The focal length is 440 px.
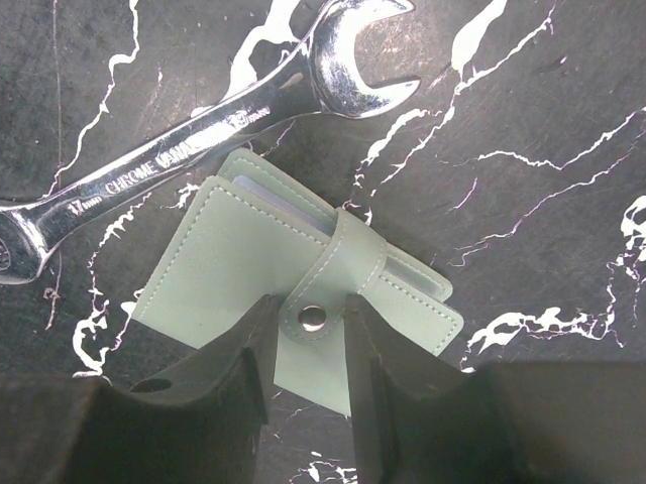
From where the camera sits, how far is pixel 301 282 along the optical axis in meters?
0.146

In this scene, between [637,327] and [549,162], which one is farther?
[637,327]

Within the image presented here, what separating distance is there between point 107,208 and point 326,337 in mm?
94

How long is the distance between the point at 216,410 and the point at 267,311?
0.193 feet

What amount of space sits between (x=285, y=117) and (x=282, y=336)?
3.05 inches

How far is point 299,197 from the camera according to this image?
0.512 feet

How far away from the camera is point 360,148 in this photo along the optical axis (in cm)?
15.7

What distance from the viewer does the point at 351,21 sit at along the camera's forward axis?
0.137 meters

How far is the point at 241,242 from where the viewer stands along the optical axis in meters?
0.141

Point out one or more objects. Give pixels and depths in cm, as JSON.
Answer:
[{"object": "wrench", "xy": [182, 144], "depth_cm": 15.1}]

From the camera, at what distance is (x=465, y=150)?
0.159 meters

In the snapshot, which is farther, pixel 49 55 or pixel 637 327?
pixel 637 327

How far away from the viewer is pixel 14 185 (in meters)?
0.156

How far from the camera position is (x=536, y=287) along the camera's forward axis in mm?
188

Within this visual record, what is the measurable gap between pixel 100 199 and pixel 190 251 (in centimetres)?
4.6

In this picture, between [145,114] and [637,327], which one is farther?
[637,327]

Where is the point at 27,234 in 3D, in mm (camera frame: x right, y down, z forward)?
(-112, -3, 164)

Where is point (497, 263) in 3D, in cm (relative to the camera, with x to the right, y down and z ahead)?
(7.2, 0.9, 18.2)
